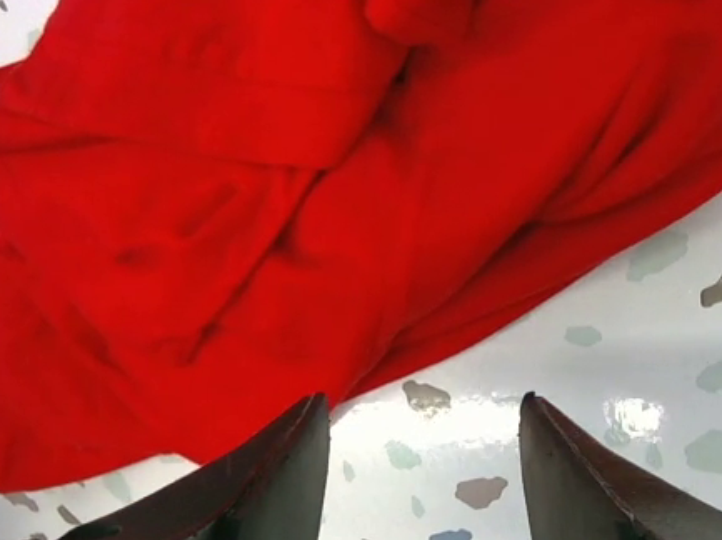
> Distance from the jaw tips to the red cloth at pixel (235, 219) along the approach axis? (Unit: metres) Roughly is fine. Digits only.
0.08
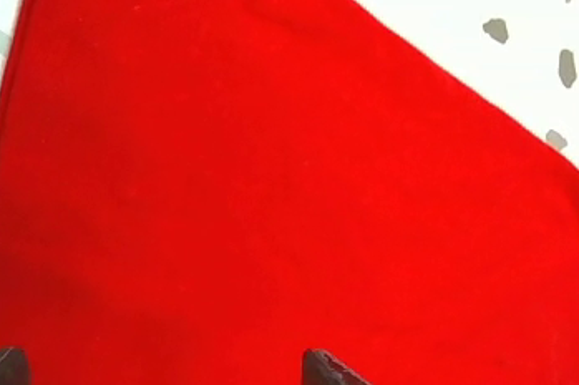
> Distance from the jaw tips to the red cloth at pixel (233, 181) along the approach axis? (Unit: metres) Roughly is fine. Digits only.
0.10
